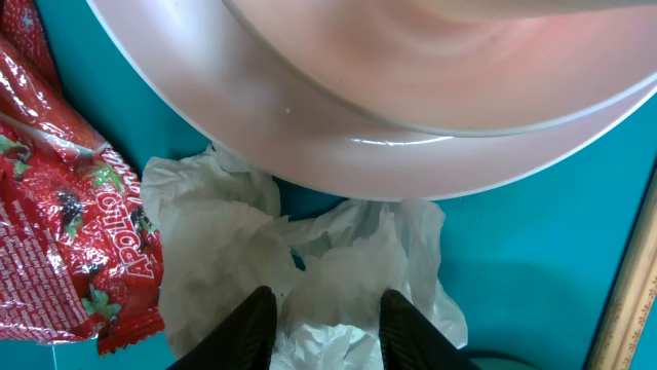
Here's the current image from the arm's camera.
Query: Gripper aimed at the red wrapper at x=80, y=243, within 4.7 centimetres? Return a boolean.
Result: false
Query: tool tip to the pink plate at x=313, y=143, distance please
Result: 1.8 inches
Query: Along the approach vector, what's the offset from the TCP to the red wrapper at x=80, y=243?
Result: 0.8 inches
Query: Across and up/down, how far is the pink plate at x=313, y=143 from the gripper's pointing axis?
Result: left: 0.2 inches, up: 1.5 inches
